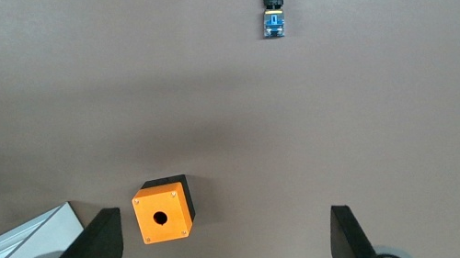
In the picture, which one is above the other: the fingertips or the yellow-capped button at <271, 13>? The yellow-capped button at <271, 13> appears above the fingertips in the picture.
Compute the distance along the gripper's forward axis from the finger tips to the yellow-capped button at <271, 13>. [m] Estimated 0.368 m.
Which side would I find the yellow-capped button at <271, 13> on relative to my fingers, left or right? For the yellow-capped button at <271, 13>, it's right.
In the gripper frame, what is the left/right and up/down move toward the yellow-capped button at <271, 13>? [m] Move the gripper 0.046 m right and 0.121 m up.
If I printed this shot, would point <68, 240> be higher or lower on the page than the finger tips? In the shot, point <68, 240> appears lower than the finger tips.
